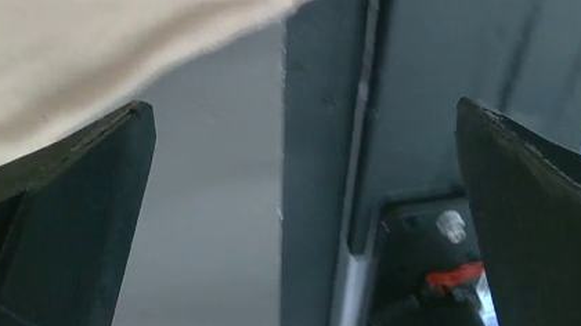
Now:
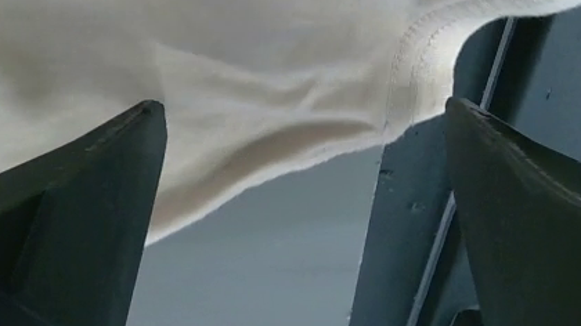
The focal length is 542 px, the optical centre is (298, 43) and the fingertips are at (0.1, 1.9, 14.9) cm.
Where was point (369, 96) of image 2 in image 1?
out of view
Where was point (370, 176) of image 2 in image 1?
[275, 56]
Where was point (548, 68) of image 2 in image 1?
out of view
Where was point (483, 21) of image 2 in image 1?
out of view
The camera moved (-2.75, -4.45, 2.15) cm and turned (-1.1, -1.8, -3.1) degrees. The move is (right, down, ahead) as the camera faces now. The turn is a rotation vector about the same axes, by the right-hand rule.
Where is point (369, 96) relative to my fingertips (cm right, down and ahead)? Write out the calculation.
In image 1: out of view, so can't triangulate
Depth ~ 16.0 cm
Right of the camera = (x - centre x) * depth / focal length = (369 - 298) * 16.0 / 542 = 2.1 cm
Down from the camera = (y - centre y) * depth / focal length = (96 - 43) * 16.0 / 542 = 1.6 cm
Offset = (right, down, depth) - fingertips = (2.1, 1.6, 16.0) - (0.1, 1.9, 14.9) = (2.0, -0.3, 1.1) cm
Between the fingers? maybe
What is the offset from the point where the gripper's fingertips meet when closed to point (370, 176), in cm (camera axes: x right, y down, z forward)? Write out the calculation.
In image 1: (275, 56)
Lens distortion: small
Without the rotation = (275, 56) rotated by (1.1, 1.8, 3.1) degrees = (292, 45)
Shift in y = 45 - 176 = -131 px
Pixels from centre = 45 - 43 = 2 px
Depth = (focal length * move down - pixels from centre * move ahead) / shift = (542 * (-4.45) - 2 * 2.15) / (-131) = (-2411.9 - 4.3) / (-131) = -2416.2 / (-131) = 18.4 cm
Right of the camera = (x - centre x) * depth / focal length = (370 - 298) * 18.4 / 542 = 2.4 cm
Down from the camera = (y - centre y) * depth / focal length = (176 - 43) * 18.4 / 542 = 4.5 cm
Offset = (right, down, depth) - fingertips = (2.4, 4.5, 18.4) - (0.1, 1.9, 14.9) = (2.3, 2.6, 3.5) cm
Between the fingers? no
